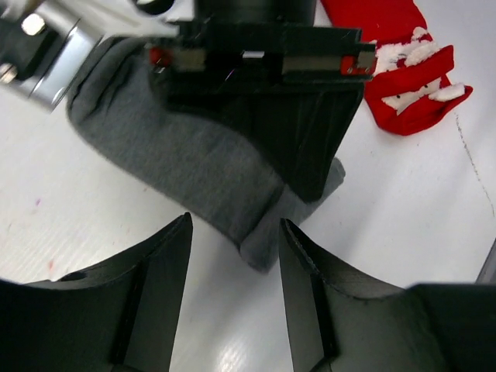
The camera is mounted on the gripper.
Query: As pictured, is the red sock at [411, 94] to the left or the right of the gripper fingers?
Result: right
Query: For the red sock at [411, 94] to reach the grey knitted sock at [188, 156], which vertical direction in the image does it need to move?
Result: down
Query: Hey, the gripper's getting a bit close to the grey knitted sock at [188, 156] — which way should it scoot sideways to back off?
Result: right
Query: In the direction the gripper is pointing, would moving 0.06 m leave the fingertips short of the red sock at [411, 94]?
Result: yes
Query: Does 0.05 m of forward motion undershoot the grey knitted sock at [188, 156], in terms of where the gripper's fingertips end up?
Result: yes
